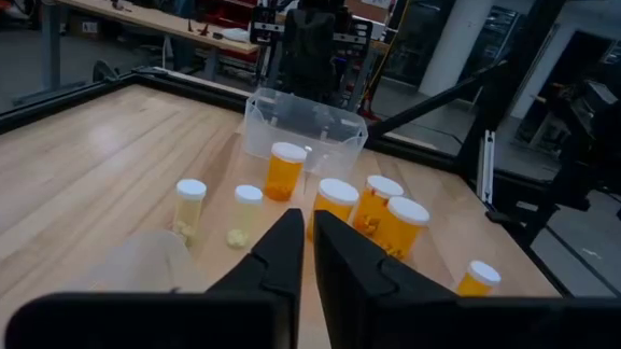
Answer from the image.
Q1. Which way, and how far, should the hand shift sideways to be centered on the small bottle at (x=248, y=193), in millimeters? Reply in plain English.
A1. Lining my fingers up with the small bottle at (x=248, y=193) takes a sideways move of 42 millimeters left.

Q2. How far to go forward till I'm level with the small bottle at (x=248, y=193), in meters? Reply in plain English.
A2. Measured along the approach axis, the fingertips are short of the small bottle at (x=248, y=193) by 0.212 meters.

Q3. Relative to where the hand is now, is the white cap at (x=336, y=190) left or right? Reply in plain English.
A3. With the gripper as reference, the white cap at (x=336, y=190) sits to the right.

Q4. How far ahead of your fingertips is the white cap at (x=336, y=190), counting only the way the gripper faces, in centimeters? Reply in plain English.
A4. Looking down the gripper's axis, the fingertips are behind the white cap at (x=336, y=190) by 25.4 centimeters.

